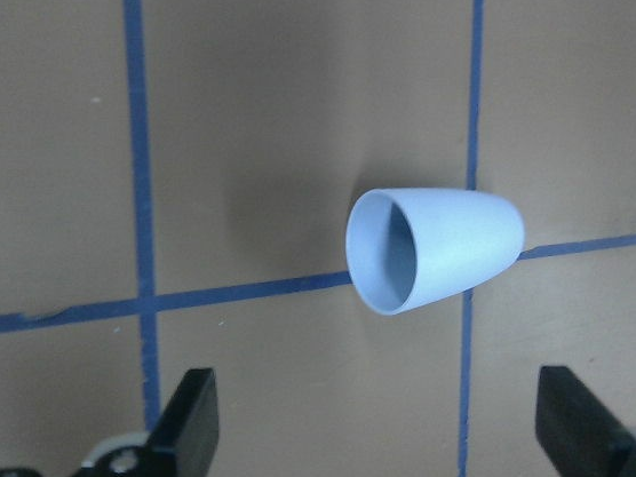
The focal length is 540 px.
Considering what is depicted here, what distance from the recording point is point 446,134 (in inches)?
15.62

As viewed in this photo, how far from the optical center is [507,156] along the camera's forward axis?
423mm

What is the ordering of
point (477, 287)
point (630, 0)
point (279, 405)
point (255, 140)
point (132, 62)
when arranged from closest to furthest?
point (132, 62) < point (255, 140) < point (279, 405) < point (477, 287) < point (630, 0)

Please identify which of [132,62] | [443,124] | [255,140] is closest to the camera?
[132,62]

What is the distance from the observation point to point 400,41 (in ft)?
1.222

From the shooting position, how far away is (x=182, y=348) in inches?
13.12

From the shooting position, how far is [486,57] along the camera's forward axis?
1.322 feet

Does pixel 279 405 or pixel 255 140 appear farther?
pixel 279 405

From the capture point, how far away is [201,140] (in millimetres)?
325

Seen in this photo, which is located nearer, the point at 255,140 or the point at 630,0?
the point at 255,140

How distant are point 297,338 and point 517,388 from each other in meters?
0.217

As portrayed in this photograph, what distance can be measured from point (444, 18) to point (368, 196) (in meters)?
0.149

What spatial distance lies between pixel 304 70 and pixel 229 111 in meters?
0.057

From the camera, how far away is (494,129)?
1.358ft

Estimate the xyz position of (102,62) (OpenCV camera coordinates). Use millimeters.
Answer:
(-118, -97, 299)

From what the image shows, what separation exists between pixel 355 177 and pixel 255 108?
0.083 m

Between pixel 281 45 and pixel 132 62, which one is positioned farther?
pixel 281 45

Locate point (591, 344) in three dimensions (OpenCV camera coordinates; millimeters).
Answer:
(257, 100, 491)

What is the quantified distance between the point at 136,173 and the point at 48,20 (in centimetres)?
8.9

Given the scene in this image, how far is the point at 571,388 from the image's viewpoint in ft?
0.408

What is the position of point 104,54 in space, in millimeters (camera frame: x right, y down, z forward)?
(-117, -101, 299)

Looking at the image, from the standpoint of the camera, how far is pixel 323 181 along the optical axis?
360 millimetres

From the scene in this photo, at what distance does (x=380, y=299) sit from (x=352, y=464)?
135 mm
